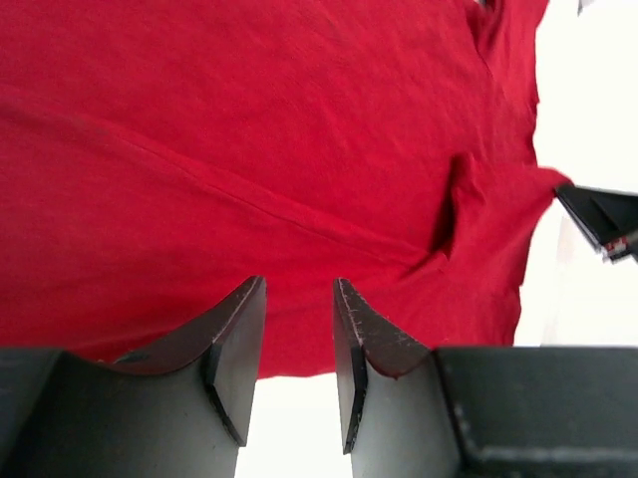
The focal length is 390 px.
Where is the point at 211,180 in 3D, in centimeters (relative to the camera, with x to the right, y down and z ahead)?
(-5.1, -3.2, 20.0)

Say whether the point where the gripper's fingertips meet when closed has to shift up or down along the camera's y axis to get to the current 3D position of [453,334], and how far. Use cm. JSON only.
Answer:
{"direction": "down", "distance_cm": 8.3}

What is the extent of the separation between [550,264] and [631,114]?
0.296 m

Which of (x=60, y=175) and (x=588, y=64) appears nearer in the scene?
(x=60, y=175)

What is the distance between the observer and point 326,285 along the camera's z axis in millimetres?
265

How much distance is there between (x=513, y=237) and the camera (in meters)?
0.484

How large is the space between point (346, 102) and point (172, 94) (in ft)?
0.405

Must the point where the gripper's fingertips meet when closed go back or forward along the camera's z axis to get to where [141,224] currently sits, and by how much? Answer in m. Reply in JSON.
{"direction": "forward", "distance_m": 0.028}

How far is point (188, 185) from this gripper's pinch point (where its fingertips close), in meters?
0.082

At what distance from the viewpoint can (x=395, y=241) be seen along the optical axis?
0.323 m

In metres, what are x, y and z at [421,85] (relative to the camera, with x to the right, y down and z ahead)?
(0.092, -0.132, 0.325)

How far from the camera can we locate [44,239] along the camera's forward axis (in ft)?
0.501

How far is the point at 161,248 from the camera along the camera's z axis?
0.186m

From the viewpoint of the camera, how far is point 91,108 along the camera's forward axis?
15.8cm

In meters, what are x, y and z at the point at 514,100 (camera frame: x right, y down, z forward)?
(0.247, -0.174, 0.471)

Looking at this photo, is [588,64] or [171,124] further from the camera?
[588,64]

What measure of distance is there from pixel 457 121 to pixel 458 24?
0.286ft

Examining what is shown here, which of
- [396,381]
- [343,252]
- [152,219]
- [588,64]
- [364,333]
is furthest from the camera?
[588,64]

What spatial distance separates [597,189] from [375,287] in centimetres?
32.6

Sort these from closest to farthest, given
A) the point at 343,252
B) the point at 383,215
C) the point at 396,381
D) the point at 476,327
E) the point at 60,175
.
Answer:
the point at 396,381
the point at 60,175
the point at 343,252
the point at 383,215
the point at 476,327

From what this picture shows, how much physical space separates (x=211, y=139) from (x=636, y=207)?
1.510 feet

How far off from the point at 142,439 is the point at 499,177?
0.470 m

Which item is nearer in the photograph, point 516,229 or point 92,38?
point 92,38

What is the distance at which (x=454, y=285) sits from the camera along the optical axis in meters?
0.412

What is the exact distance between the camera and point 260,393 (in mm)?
245

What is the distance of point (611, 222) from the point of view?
1.390 ft

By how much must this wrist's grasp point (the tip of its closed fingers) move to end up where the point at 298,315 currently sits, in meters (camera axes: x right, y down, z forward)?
(-0.003, 0.030, 0.105)
